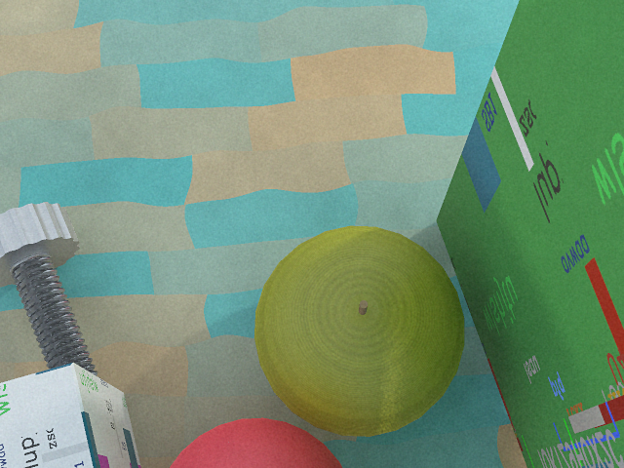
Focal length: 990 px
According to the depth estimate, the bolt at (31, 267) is 35cm from the camera.
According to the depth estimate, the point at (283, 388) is 32cm from the camera.
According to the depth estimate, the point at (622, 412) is 24cm from the camera.
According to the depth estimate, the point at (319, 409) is 32cm from the camera.
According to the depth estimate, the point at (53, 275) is 36cm from the camera.
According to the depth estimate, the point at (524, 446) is 35cm from the camera.
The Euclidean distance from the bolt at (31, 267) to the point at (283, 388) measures 10cm.
